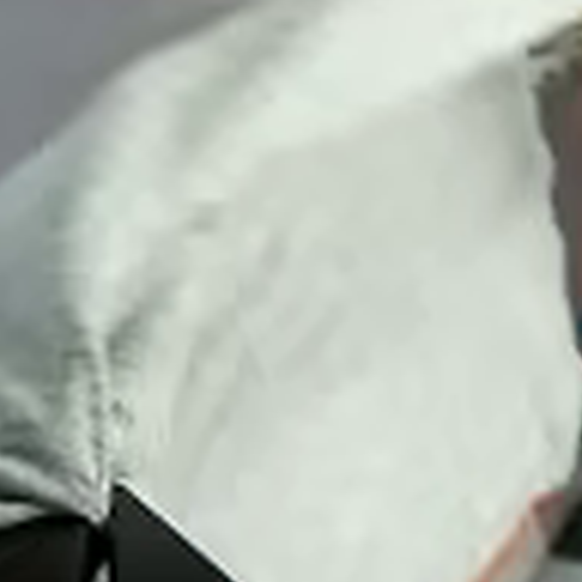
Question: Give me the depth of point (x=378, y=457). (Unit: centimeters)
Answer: Its depth is about 65.3 cm.

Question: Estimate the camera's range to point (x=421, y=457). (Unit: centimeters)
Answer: Approximately 69.1 cm.

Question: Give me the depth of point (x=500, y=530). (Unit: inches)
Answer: It's about 30.8 in away.

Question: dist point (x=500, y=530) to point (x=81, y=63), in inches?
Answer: approx 16.3 in

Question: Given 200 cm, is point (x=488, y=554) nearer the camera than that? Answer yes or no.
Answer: Yes.

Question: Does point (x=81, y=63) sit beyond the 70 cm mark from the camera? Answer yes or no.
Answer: No.

